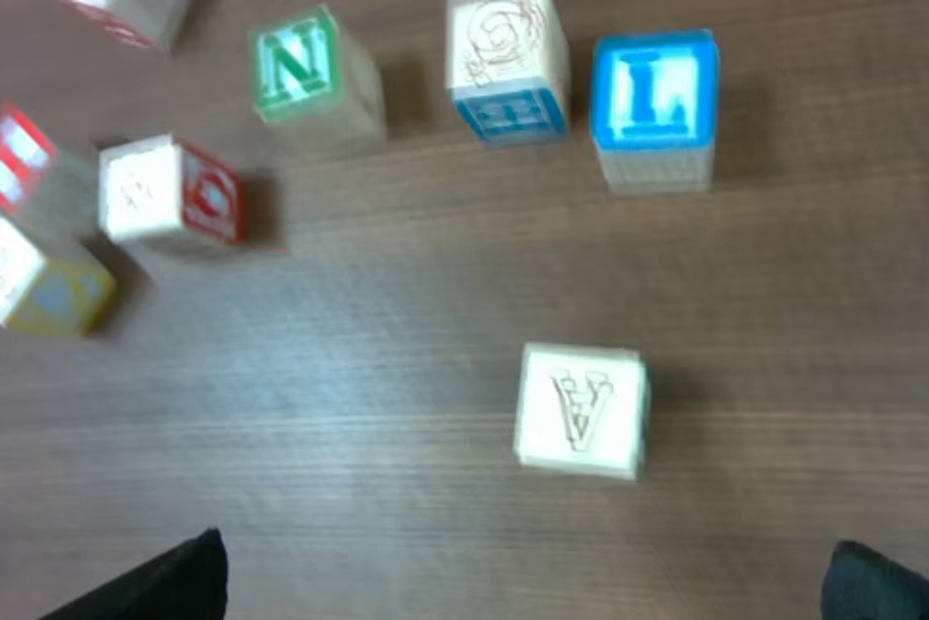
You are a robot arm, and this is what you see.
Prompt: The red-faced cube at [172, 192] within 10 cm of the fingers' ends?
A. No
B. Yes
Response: A.

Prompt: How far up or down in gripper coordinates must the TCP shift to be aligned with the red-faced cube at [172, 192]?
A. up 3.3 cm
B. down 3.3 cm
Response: A.

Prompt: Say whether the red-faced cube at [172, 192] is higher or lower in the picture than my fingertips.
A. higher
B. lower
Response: A.

